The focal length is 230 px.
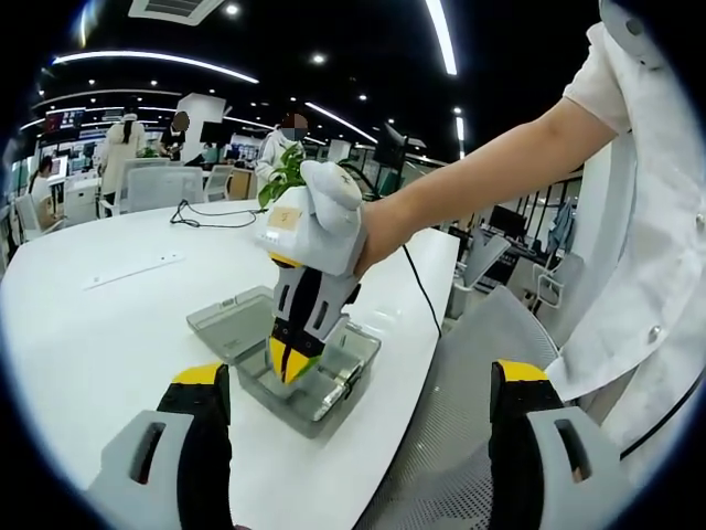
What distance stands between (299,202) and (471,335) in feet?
1.07

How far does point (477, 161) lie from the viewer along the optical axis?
0.640 ft

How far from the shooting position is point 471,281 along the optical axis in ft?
4.32

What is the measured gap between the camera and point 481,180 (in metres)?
0.20

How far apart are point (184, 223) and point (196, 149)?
196.04 inches

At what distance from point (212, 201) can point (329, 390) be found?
2.97 metres

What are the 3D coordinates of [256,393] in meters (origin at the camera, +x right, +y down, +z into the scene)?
(-0.109, 0.139, 0.203)

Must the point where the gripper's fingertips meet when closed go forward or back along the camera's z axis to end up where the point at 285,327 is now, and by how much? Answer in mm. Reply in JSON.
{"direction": "forward", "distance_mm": 91}

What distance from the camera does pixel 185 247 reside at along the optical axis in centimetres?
49.8

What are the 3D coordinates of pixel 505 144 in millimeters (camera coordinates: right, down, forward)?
(153, -124, 182)

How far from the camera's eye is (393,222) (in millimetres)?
208

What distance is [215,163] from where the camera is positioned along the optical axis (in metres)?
2.92

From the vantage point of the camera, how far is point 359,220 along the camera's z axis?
0.545 ft

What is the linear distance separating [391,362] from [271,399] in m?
0.20

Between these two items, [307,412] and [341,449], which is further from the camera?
[307,412]

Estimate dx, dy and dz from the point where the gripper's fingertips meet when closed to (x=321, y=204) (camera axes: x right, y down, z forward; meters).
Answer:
(-0.026, -0.094, 0.021)

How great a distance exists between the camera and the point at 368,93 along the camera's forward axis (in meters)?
3.64

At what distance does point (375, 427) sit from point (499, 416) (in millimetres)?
202

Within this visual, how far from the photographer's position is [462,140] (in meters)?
4.41

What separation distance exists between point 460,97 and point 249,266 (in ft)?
14.06

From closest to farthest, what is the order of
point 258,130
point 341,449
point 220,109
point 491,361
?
1. point 341,449
2. point 491,361
3. point 220,109
4. point 258,130

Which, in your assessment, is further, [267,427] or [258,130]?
[258,130]

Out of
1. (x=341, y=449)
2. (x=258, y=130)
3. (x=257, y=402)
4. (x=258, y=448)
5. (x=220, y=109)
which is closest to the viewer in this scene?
(x=258, y=448)

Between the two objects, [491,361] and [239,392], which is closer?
[239,392]

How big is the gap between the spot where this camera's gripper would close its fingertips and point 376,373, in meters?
0.21

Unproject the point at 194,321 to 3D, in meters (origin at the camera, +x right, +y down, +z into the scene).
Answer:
(-0.225, 0.080, 0.254)

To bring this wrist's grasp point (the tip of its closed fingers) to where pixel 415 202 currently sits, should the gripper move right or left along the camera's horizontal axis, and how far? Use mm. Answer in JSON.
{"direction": "right", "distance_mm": 51}
